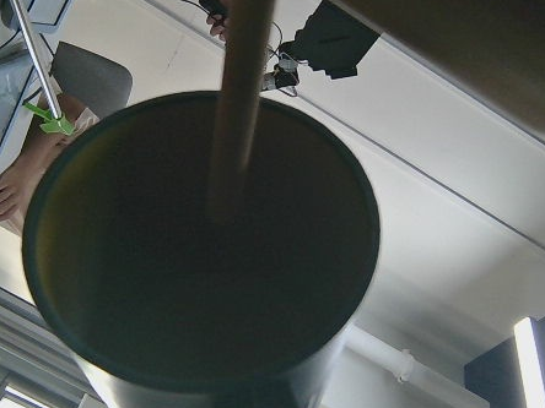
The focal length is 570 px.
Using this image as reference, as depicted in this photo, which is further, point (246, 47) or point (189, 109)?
point (189, 109)

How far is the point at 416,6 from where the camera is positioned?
3.79 inches

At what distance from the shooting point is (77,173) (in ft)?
0.43

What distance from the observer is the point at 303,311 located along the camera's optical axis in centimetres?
16.9

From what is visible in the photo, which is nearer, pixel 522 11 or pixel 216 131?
pixel 522 11

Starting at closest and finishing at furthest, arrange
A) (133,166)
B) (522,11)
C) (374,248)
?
(522,11), (374,248), (133,166)

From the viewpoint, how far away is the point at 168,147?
146mm

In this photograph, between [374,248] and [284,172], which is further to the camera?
[284,172]

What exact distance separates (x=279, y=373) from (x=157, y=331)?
2.83 inches

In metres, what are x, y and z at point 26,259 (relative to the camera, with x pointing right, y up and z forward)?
(-0.050, -0.011, 0.114)

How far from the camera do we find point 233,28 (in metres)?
0.11

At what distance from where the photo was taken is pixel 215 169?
14.3 centimetres

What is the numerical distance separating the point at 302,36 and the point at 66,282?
3.238 feet

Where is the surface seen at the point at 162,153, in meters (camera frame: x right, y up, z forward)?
(-0.029, 0.013, 0.147)

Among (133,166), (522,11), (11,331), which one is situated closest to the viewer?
(522,11)

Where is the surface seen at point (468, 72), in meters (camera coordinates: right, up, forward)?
(0.035, 0.024, 0.105)

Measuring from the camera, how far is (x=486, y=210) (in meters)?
2.74

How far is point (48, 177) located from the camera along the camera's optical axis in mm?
123

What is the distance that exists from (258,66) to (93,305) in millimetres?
74

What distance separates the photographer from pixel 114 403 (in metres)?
0.12

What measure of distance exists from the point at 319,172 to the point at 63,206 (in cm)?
6.2

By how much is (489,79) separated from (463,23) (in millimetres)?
13

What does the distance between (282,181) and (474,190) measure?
2.69m
